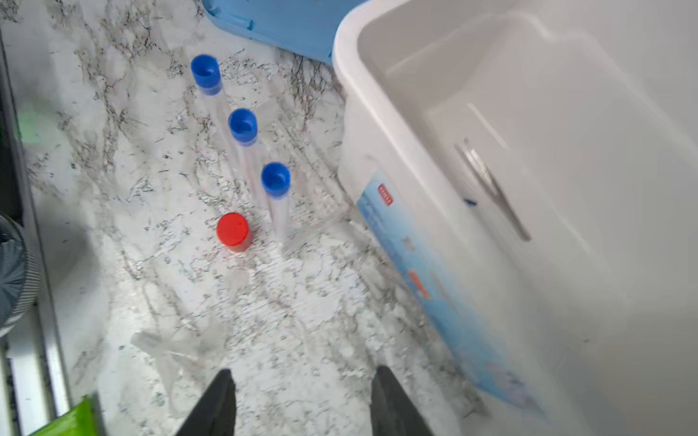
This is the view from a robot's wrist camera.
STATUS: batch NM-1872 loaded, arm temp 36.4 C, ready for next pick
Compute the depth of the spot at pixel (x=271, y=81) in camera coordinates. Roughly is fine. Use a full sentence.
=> From where the picture was taken, the spot at pixel (x=271, y=81) is about 36 centimetres away.
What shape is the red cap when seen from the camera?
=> The red cap looks round.
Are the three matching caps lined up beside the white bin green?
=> No, those three caps are blue.
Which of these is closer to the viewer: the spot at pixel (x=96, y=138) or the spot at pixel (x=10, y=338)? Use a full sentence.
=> Between the spot at pixel (x=96, y=138) and the spot at pixel (x=10, y=338), the one that comes first in depth is the spot at pixel (x=10, y=338).
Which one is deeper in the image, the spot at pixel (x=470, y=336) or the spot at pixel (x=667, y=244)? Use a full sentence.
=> Depth comparison of the spot at pixel (x=667, y=244) and the spot at pixel (x=470, y=336): the farther is the spot at pixel (x=667, y=244).
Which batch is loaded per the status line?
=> The loaded batch is NM-1872.
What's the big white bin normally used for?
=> Holding or storing items
